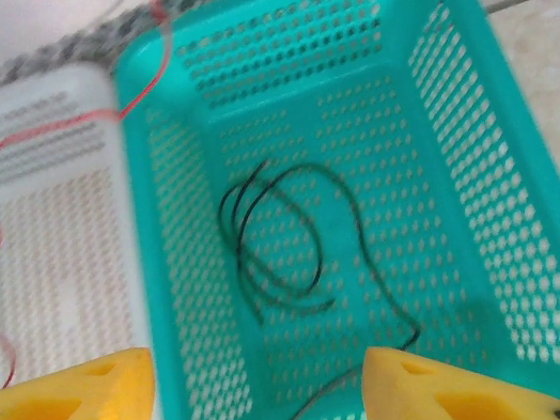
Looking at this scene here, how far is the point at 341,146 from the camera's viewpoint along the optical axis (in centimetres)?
38.0

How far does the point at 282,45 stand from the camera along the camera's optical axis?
35.6 cm

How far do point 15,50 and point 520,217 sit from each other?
413 millimetres

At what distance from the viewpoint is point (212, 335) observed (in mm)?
315

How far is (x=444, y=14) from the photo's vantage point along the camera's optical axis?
0.30 metres

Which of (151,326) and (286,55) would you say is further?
(286,55)

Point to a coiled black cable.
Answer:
(320, 257)

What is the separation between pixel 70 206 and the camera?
422 mm

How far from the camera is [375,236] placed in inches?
14.02

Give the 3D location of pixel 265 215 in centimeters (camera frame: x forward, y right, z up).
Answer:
(38.0, -1.4, -0.5)

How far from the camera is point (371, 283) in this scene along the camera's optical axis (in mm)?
349

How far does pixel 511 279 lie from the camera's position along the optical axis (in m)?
0.29

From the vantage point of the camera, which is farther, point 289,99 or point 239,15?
point 289,99

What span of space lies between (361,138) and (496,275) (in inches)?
6.07

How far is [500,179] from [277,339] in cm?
20.8

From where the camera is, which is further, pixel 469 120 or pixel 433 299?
pixel 433 299

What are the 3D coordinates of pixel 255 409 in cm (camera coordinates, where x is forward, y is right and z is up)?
(33.3, -1.9, -15.9)

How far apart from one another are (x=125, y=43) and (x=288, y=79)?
0.15 metres
